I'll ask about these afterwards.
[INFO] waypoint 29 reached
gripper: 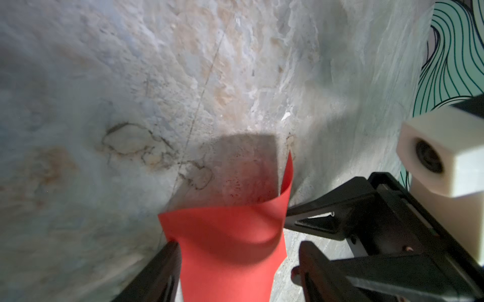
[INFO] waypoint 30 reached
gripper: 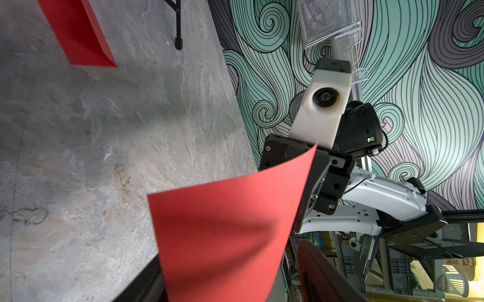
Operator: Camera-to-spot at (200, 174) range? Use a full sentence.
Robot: The spot at (200, 174) has a depth from the camera of 15.3 in.
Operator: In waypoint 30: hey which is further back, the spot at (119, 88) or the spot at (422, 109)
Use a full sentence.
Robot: Given the spot at (119, 88) and the spot at (422, 109), the farther one from the lens is the spot at (422, 109).
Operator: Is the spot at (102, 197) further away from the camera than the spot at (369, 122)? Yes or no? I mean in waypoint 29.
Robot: No.
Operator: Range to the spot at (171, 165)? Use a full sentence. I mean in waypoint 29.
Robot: The estimated depth of the spot at (171, 165) from the camera is 3.6 in.
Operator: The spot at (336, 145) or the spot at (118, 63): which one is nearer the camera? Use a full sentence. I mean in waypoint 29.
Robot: Comparing the spot at (336, 145) with the spot at (118, 63), the nearer to the camera is the spot at (118, 63).
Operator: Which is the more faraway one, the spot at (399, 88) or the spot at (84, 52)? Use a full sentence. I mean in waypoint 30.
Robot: For the spot at (399, 88) versus the spot at (84, 52), the deeper object is the spot at (399, 88).
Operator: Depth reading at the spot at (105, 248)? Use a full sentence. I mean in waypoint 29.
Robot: The distance between the camera and the spot at (105, 248) comes out to 3.1 in.
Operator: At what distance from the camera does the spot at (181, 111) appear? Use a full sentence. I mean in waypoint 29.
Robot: The spot at (181, 111) appears at a camera distance of 3.5 in.
